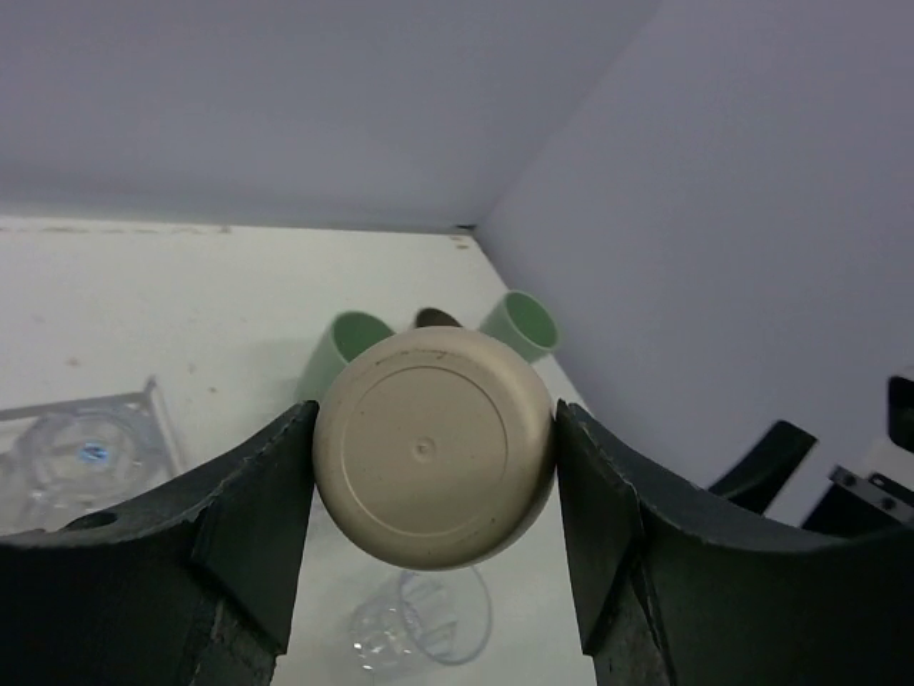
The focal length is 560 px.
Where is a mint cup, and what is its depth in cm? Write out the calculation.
Position in the image: (521, 310)
Edges: (496, 307), (558, 346)
Size in pixels = √((558 − 496)² + (346 − 307)²) = 73 px
Real size ≈ 9.0 cm
Distance from the camera = focal length × real size / size in pixels = 560 × 9.0 / 73 = 69.0 cm
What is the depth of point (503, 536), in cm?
12.8
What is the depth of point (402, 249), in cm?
81.6
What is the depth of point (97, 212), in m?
0.551
